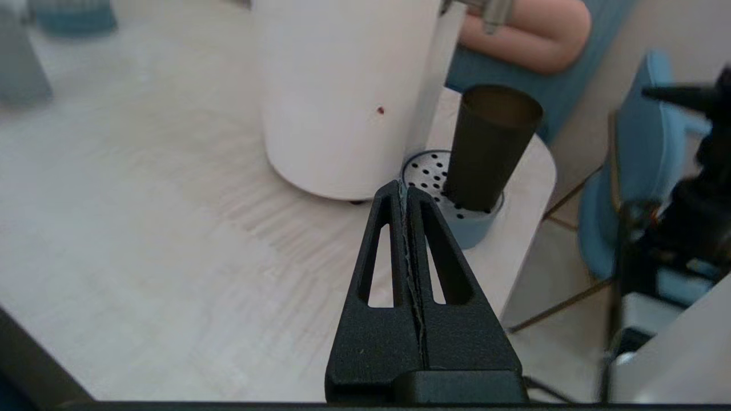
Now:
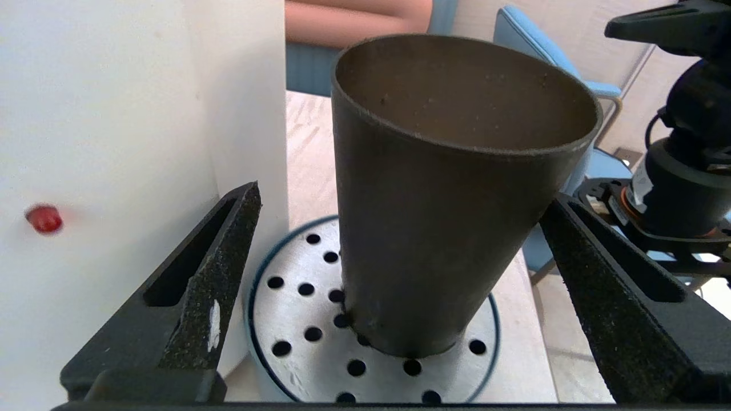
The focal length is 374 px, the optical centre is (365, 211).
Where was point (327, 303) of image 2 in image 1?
[432, 180]
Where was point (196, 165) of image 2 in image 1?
[411, 108]
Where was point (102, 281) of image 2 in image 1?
[377, 133]
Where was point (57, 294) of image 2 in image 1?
[367, 133]
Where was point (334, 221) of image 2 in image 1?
[446, 153]
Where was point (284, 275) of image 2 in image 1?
[418, 165]
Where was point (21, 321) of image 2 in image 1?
[357, 137]
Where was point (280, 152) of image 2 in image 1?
[432, 114]
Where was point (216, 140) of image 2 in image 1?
[418, 102]
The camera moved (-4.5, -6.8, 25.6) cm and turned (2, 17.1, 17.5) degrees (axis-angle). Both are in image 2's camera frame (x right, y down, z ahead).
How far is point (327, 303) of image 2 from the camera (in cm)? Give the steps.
Match in image 1: (432, 180)
Lens distortion: small
Corrected for the turn = (432, 180) rotated by (-2, -17.1, -17.5) degrees = (311, 192)
Disparity in y = 192 - 303 = -111 px
Pixels from centre = 192 - 211 = -19 px
Depth = (focal length · move down - pixels from centre · move ahead) / disparity = (374 · (-6.8) - (-19) · 25.6) / (-111) = (-2543.2 - (-486.4)) / (-111) = -2056.8 / (-111) = 18.5 cm
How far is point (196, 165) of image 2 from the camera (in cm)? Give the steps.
Match in image 1: (411, 108)
Lens distortion: small
Corrected for the turn = (411, 108) rotated by (-2, -17.1, -17.5) degrees = (268, 128)
Disparity in x = 268 - 196 = 72 px
Pixels from centre = 268 - 365 = -97 px
Depth = (focal length · move right - pixels from centre · move ahead) / disparity = (374 · (-4.5) - (-97) · 25.6) / 72 = (-1683 - (-2483.2)) / 72 = 800.2 / 72 = 11.1 cm
